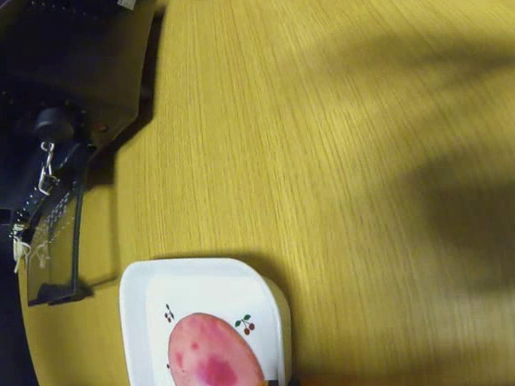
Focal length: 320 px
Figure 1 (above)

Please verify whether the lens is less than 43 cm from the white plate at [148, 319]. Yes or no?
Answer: yes
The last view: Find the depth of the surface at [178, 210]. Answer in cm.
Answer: roughly 21.3 cm
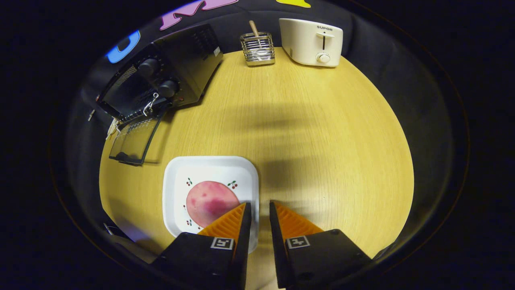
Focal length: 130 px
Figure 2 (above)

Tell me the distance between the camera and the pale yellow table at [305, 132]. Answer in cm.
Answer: roughly 18.1 cm
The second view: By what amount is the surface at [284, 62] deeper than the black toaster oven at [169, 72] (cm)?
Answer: roughly 13.0 cm
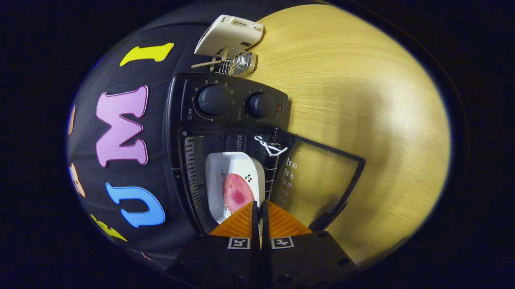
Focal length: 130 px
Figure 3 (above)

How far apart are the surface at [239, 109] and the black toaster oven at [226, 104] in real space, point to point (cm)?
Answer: roughly 2.2 cm
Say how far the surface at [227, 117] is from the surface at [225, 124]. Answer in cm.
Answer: roughly 1.0 cm
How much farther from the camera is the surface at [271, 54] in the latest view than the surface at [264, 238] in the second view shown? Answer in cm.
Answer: 10.3 cm
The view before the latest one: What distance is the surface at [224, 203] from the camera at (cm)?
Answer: roughly 15.3 cm
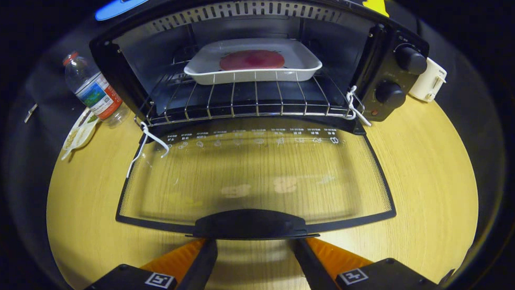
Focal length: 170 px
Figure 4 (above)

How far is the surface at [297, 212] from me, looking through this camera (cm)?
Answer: roughly 14.4 cm
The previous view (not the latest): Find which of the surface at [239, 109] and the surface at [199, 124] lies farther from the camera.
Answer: the surface at [239, 109]
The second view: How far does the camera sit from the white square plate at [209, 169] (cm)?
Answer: roughly 17.8 cm
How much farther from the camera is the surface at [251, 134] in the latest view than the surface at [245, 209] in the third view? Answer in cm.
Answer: 6.6 cm
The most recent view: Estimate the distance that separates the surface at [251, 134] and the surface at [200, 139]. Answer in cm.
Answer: roughly 5.9 cm
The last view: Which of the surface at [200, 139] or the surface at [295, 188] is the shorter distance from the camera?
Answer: the surface at [295, 188]
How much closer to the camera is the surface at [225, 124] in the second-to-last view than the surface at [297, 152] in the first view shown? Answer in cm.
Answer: 2.3 cm
